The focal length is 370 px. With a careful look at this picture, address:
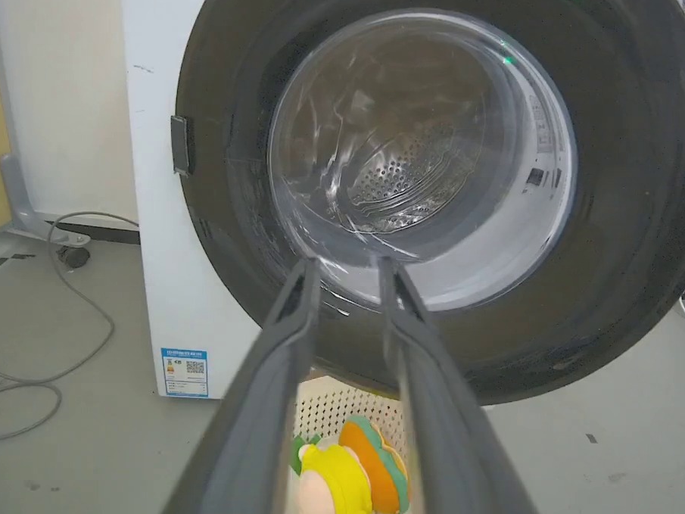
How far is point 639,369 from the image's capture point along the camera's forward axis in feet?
3.02

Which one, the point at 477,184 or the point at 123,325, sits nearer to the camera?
the point at 477,184

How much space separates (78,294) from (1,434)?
371 millimetres

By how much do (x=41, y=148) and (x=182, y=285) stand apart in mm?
769

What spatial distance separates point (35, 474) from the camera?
541mm

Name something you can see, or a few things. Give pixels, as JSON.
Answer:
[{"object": "perforated steel drum", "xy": [406, 173]}]

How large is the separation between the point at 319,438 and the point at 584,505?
470 millimetres

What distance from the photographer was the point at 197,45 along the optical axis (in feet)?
1.16

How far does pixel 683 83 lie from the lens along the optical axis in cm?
23.6

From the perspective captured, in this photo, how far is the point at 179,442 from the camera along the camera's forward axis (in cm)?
61.5

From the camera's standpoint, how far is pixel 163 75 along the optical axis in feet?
1.28

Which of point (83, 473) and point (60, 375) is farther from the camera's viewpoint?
point (60, 375)

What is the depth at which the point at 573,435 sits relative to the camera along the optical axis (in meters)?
0.73

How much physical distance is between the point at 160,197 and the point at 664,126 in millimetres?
512

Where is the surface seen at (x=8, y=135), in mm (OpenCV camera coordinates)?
(-827, -300, 900)

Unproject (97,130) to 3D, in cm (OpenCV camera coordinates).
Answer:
(-62.4, -32.1, 93.7)

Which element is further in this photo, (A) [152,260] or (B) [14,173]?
(B) [14,173]

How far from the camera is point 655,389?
86.4 cm
